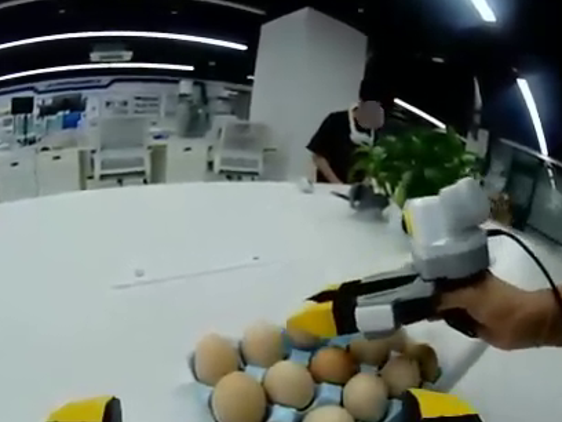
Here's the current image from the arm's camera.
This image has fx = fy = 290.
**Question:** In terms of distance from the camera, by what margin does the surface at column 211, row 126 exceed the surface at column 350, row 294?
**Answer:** about 3.04 m

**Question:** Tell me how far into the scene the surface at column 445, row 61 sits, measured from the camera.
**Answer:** about 3.39 m

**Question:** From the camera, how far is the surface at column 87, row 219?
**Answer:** about 0.57 m

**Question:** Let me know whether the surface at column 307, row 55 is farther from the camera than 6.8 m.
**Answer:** no

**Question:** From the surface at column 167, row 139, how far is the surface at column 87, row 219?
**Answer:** about 2.26 m

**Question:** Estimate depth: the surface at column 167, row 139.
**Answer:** about 2.62 m

